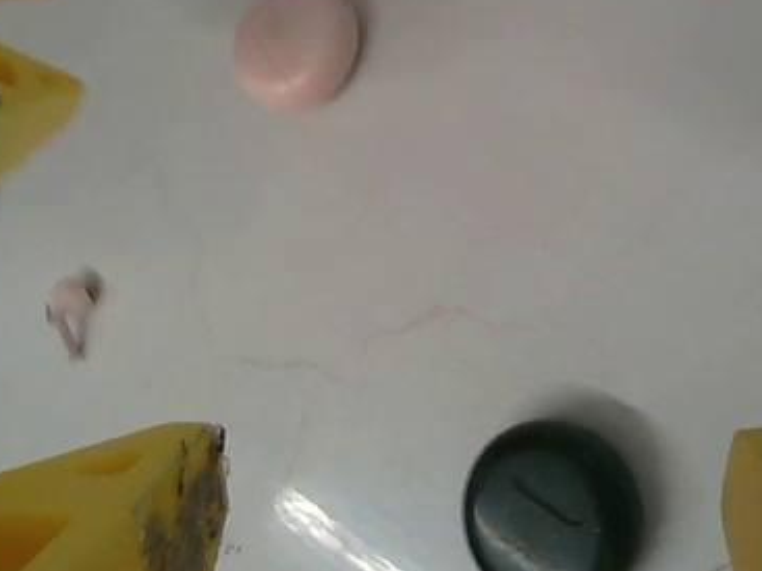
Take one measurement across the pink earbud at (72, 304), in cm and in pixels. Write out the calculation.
Actual size: about 3.1 cm
Opposite edges: (62, 341), (82, 269)
Size in pixels = sqrt((82 - 62)^2 + (341 - 269)^2) = 75 px
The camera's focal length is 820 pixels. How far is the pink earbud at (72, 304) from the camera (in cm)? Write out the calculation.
Depth = focal length * actual size / size in pixels = 820 * 3.1 / 75 = 33.9 cm
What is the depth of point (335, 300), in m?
0.277
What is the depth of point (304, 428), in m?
0.273
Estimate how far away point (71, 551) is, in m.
0.063
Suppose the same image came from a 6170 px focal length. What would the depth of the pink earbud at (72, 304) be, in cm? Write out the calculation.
Depth = focal length * actual size / size in pixels = 6170 * 3.1 / 75 = 255.0 cm
